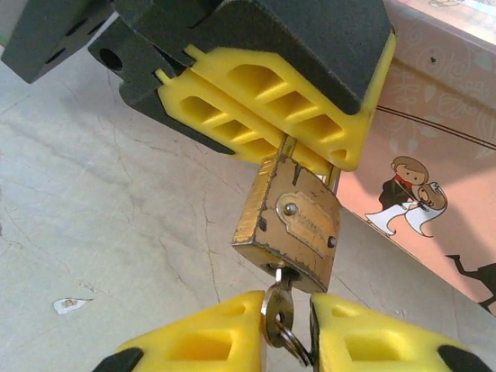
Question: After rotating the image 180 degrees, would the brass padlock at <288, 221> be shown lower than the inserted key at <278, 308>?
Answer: Yes.

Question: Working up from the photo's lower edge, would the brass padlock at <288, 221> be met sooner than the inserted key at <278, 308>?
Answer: No.

